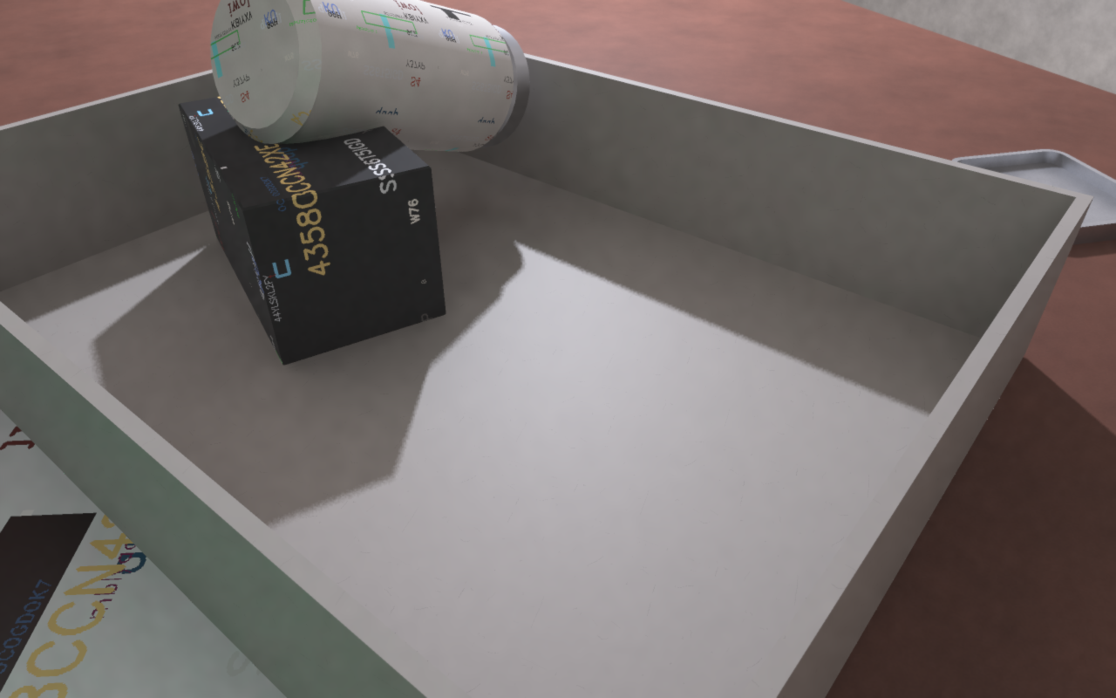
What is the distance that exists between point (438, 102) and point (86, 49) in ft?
1.73

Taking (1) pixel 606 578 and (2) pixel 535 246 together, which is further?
(2) pixel 535 246

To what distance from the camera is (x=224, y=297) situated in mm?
378

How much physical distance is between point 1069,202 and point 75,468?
1.226ft

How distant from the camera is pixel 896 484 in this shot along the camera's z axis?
0.18 m

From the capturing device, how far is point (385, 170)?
1.047 feet

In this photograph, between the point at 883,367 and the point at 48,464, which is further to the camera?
the point at 883,367

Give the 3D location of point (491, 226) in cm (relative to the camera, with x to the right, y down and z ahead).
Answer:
(-3.7, -6.7, 43.6)

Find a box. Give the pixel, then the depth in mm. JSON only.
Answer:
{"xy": [321, 230], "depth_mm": 313}

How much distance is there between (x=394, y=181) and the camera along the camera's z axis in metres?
0.32

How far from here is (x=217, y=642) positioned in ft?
0.77

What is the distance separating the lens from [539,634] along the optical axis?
0.764 ft

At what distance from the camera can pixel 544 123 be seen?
0.46 m

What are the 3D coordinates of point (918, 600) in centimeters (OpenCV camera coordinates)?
(11.2, 7.8, 24.7)

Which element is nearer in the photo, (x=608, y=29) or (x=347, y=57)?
(x=347, y=57)

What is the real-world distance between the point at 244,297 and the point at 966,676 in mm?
328

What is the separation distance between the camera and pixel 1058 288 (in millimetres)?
393
